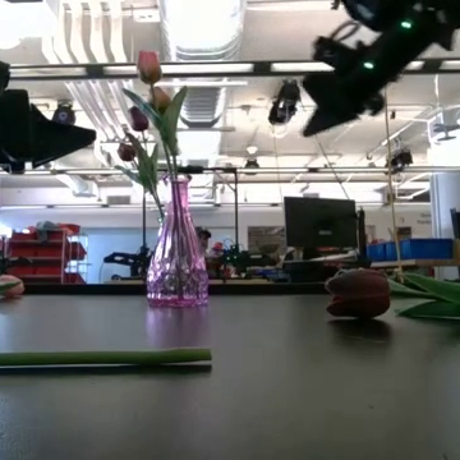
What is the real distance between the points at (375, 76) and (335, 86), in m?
0.056
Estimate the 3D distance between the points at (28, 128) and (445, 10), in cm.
49.2
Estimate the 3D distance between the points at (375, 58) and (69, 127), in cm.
39.0
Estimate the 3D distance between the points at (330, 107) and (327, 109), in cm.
0.3
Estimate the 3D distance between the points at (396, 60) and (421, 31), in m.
0.039
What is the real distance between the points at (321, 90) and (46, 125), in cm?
33.3
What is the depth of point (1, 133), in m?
0.367
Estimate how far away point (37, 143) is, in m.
0.418
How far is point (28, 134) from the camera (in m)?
0.372
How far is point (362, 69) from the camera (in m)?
0.543
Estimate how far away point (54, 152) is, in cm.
44.0
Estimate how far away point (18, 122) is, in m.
0.368
